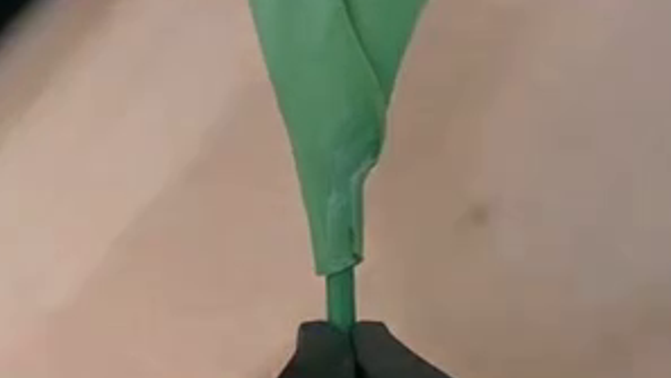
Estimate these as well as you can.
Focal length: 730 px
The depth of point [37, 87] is 18cm.
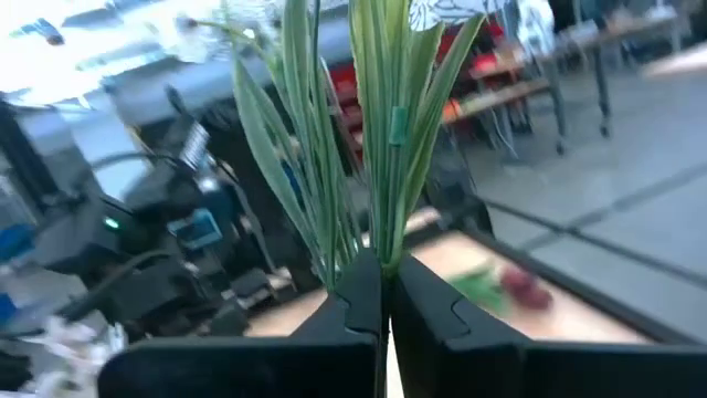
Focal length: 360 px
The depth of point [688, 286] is 152cm.
